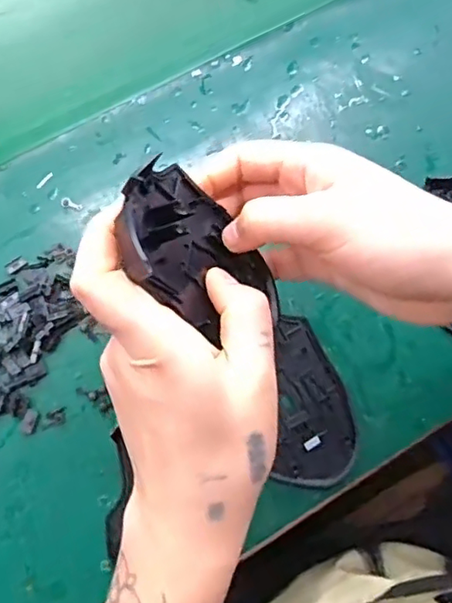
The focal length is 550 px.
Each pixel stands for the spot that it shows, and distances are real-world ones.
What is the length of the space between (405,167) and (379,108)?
5.0 centimetres

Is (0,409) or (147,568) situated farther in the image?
(0,409)

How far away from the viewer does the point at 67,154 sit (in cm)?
38.1

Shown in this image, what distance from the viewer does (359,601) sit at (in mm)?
391

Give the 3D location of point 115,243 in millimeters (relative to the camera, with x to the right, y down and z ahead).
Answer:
(-45, -23, 217)

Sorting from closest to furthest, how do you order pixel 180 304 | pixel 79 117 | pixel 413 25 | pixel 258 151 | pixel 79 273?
pixel 79 273, pixel 180 304, pixel 258 151, pixel 79 117, pixel 413 25

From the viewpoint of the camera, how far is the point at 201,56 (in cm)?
40.1

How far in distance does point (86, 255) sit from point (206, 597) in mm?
147

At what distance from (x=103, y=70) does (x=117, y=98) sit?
0.03 meters

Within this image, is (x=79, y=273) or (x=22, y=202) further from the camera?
(x=22, y=202)

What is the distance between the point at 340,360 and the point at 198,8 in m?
0.29

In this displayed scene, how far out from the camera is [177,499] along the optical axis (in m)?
0.24

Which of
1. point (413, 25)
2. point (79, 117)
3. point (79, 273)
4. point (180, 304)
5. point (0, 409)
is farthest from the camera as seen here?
point (413, 25)

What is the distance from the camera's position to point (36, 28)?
1.315 feet

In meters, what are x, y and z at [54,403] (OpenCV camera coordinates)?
(-0.111, 0.064, 0.356)

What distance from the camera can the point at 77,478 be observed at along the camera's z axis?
1.171 feet

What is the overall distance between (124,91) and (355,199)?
232mm

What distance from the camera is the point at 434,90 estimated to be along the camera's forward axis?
1.420 ft

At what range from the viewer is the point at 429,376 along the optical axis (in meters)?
0.40

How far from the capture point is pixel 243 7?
0.42 m

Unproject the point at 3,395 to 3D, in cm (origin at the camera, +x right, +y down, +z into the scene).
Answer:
(-14.1, 5.8, 34.6)

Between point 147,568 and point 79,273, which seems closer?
point 79,273

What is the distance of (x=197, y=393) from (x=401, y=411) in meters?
0.22
